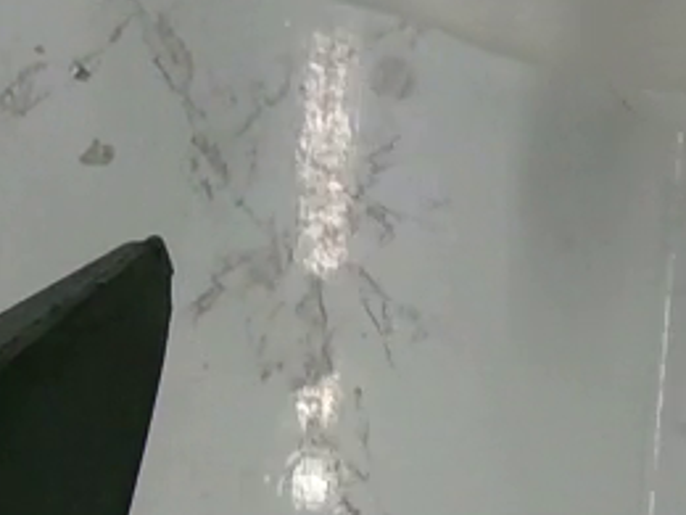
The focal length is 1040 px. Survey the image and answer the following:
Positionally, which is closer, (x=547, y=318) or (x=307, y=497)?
(x=547, y=318)

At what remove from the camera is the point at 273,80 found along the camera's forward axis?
0.30m

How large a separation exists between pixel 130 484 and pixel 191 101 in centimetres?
18.4

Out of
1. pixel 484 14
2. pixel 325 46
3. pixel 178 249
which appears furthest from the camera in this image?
pixel 178 249

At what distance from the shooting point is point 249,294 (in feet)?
1.03

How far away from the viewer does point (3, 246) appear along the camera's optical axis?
331 mm

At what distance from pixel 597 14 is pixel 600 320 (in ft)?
0.30

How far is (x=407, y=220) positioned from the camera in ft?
0.98

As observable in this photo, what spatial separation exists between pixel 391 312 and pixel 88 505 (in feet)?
0.61

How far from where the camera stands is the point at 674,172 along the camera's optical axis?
0.28 m

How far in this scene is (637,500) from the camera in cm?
29.9

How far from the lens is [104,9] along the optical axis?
1.010 ft

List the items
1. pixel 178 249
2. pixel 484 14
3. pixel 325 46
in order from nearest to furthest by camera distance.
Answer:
pixel 484 14 → pixel 325 46 → pixel 178 249

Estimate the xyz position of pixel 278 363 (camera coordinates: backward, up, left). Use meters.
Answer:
(-0.317, -0.031, 0.018)

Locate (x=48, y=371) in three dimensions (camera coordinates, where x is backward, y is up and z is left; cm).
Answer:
(-11.2, -1.1, 3.0)

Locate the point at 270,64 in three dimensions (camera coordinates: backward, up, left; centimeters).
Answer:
(-29.9, 5.6, 2.1)

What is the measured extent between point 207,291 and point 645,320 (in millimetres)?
129

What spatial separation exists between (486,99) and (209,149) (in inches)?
3.27

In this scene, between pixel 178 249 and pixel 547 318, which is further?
pixel 178 249

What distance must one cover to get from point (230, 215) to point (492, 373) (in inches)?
3.52

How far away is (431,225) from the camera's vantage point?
0.30 metres

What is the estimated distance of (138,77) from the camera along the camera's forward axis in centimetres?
31.0

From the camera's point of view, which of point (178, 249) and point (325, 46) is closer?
point (325, 46)
